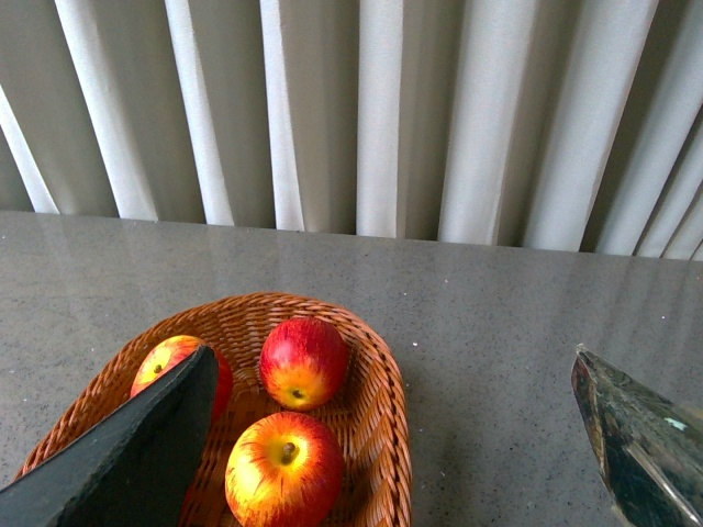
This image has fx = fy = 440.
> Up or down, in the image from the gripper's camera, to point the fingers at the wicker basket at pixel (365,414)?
Down.
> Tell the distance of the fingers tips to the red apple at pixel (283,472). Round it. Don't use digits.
Eighteen centimetres.
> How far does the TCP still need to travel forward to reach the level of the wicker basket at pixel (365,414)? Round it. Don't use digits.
Sixteen centimetres.
